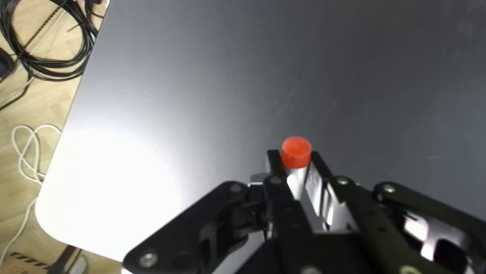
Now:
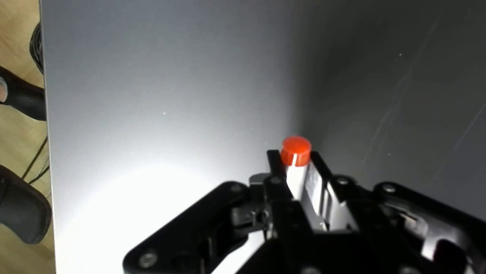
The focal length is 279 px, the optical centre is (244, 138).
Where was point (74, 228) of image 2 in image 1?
[69, 157]
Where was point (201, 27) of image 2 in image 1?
[186, 61]
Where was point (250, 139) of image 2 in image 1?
[198, 125]
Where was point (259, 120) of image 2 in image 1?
[205, 116]
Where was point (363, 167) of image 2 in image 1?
[254, 154]
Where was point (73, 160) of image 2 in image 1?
[87, 113]
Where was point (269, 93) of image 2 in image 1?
[213, 102]
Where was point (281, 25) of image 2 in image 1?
[227, 71]
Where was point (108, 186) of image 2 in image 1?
[103, 134]
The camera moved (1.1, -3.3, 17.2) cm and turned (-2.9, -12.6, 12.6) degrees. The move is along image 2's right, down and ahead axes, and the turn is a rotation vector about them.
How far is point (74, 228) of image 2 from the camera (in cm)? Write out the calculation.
Match in image 1: (69, 157)
Lens distortion: small
Corrected for the turn = (69, 157) rotated by (2.9, 12.6, -12.6) degrees = (151, 169)
Parallax in x = 151 − 74 = 77 px
Pixels from centre = 151 − 244 = -93 px
Depth = (focal length × move right − pixels from centre × move ahead) ÷ parallax = (279 × 1.1 − (-93) × 17.2) ÷ 77 = (306.9 − (-1599.6)) ÷ 77 = 1906.5 ÷ 77 = 24.8 cm
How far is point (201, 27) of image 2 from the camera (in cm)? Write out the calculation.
Match in image 1: (186, 61)
Lens distortion: small
Corrected for the turn = (186, 61) rotated by (2.9, 12.6, -12.6) degrees = (231, 56)
Parallax in x = 231 − 201 = 30 px
Pixels from centre = 231 − 244 = -13 px
Depth = (focal length × move right − pixels from centre × move ahead) ÷ parallax = (279 × 1.1 − (-13) × 17.2) ÷ 30 = (306.9 − (-223.6)) ÷ 30 = 530.5 ÷ 30 = 17.7 cm
